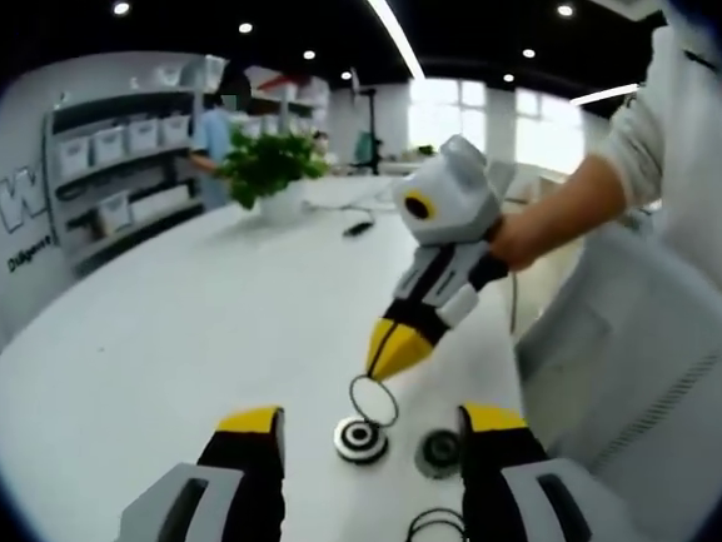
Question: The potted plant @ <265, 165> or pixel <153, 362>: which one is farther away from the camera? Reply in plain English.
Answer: Of the potted plant @ <265, 165> and pixel <153, 362>, the camera is farther from the potted plant @ <265, 165>.

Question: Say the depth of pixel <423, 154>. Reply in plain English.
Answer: From the lens, pixel <423, 154> is about 3.643 meters away.

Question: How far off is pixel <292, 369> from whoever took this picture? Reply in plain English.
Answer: Pixel <292, 369> sits 0.272 meters from the camera.

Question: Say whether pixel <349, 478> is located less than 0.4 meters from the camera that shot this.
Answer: Yes

